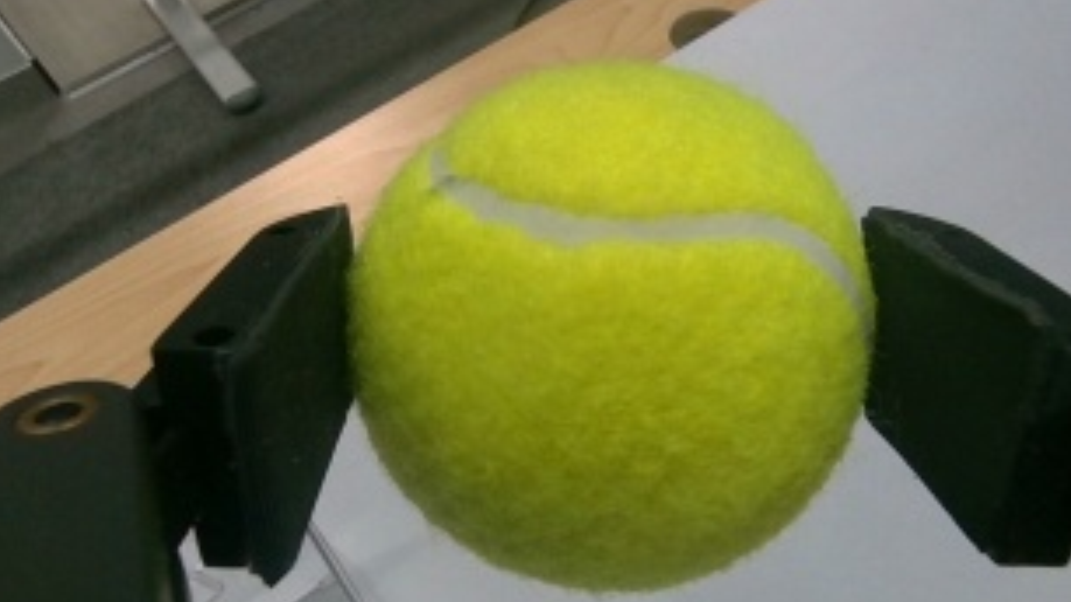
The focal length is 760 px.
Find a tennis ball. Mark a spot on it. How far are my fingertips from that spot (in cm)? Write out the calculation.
Where the fingertips would meet: at (590, 293), depth: about 10.8 cm
Tennis ball: at (610, 281), depth: about 6.4 cm
Ahead = object depth - fingertip depth = 6.4 - 10.8 = -4.4 cm
Right of the fingertips: about 0.0 cm
Down from the fingertips: about 0.1 cm
Total distance = sqrt(ahead^2 + right^2 + down^2) = sqrt((-4.4)^2 + 0.0^2 + 0.1^2) = 4.4 cm
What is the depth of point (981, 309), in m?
0.08
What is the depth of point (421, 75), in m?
1.49
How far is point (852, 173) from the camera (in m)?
0.36
